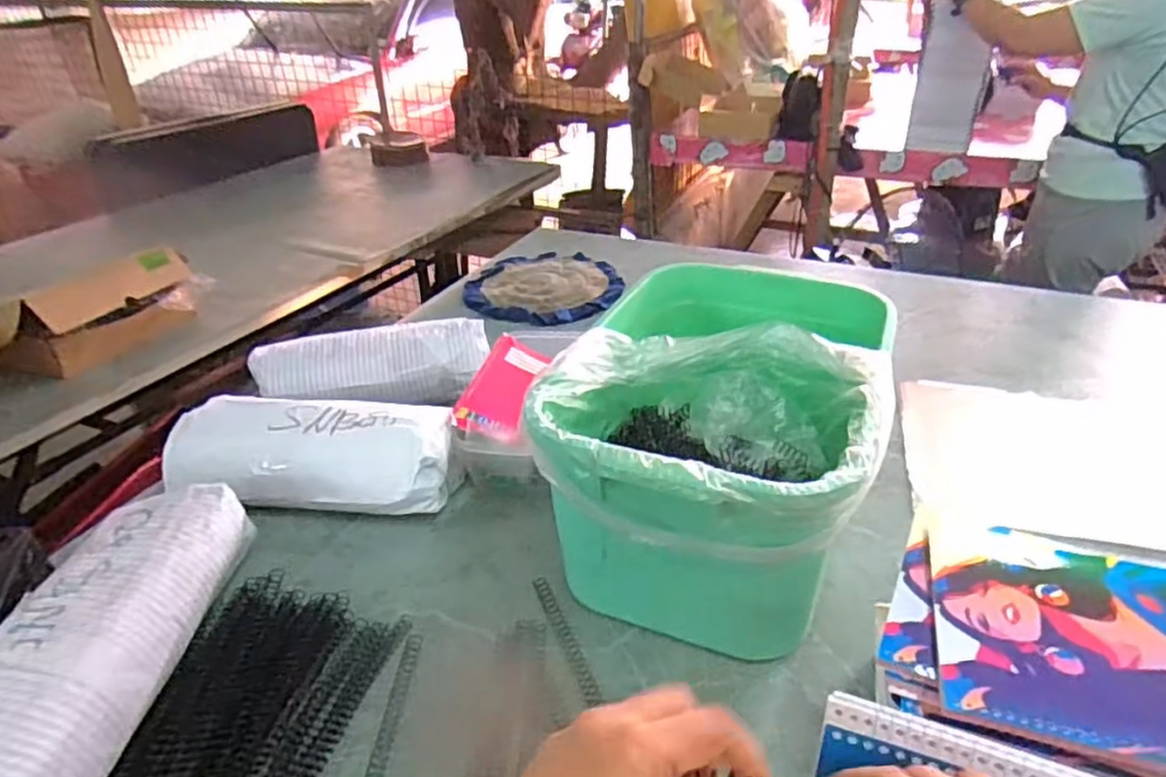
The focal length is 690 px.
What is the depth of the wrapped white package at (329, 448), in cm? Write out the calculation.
Edge pixels: (162, 450), (461, 469)
Physical span ~ 28.9 cm
Apparent span = sqrt((461 - 162)**2 + (469 - 450)**2) = 300 px
Depth = focal length * physical span / apparent span = 690 * 28.9 / 300 = 66.5 cm
